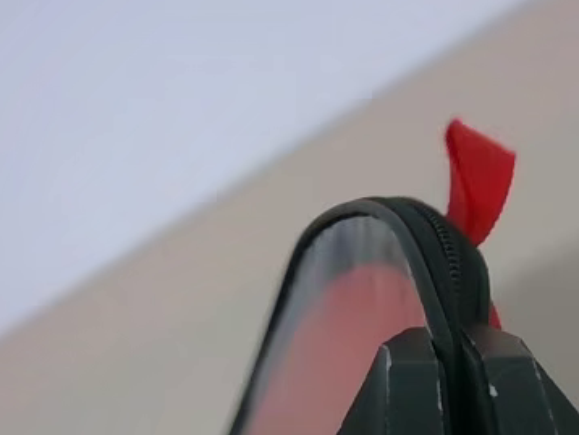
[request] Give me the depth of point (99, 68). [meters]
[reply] 0.555 m
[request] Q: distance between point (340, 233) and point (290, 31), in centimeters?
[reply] 39.3 cm
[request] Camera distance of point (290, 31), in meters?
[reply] 0.518 m
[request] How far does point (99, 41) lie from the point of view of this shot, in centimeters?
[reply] 53.9 cm
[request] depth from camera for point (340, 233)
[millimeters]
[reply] 155 mm
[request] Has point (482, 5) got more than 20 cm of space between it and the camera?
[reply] yes
